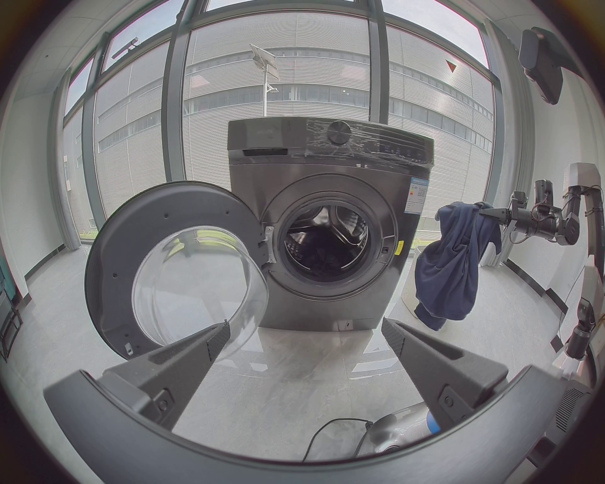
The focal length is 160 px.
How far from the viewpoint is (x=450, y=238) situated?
0.32 m

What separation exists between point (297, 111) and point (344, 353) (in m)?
1.41

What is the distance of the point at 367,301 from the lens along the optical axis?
612mm

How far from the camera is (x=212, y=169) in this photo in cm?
109.9

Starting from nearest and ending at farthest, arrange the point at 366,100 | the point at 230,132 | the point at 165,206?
the point at 165,206 → the point at 230,132 → the point at 366,100

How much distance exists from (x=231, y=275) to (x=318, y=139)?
38.2 centimetres

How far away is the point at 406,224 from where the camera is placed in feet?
1.51

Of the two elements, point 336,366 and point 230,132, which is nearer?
point 230,132

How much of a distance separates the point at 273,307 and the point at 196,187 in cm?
53.4

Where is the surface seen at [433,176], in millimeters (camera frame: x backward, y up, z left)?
(-1077, 547, -1097)

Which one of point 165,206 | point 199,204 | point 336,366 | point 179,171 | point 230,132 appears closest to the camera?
point 165,206

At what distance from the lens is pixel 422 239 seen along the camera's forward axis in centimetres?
138.1

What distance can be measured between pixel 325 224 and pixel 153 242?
0.61 m

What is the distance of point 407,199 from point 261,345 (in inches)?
31.54

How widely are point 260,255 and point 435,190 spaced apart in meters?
1.52

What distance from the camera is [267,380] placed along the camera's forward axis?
50.5cm

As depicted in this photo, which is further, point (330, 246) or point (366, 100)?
point (366, 100)

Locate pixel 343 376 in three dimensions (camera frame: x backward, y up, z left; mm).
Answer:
(-527, -538, -165)

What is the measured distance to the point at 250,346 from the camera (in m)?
0.64

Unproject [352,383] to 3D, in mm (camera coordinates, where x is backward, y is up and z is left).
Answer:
(-495, -556, -196)

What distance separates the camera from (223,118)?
3.034ft

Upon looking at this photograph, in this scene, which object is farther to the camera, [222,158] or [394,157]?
[222,158]

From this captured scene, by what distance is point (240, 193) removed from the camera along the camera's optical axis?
1.438 feet
